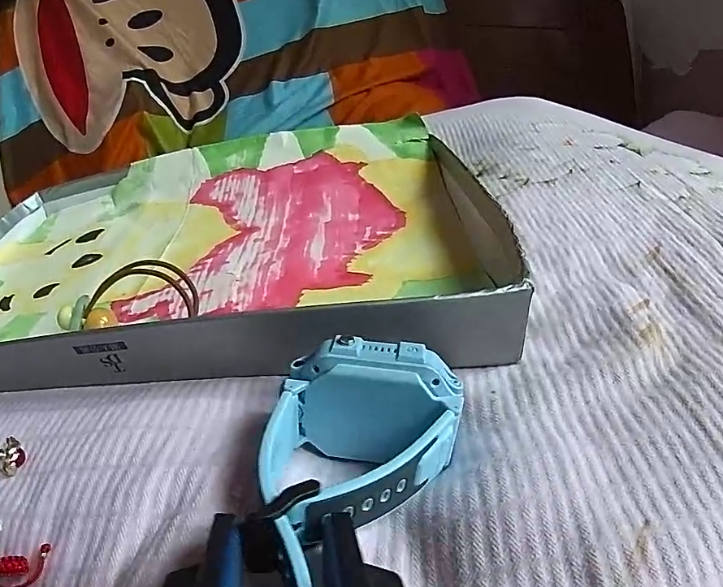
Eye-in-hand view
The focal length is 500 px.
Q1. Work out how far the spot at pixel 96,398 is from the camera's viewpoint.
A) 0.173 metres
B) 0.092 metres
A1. A)

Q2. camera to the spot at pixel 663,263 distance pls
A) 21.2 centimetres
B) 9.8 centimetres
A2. A)

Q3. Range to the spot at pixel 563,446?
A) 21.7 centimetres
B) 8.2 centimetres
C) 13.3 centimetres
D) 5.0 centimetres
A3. C)

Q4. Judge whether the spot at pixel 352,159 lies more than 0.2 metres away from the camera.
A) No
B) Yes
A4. B)

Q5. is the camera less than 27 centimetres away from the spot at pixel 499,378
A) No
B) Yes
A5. B)

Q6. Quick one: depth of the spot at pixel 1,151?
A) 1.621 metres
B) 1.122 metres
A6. B)

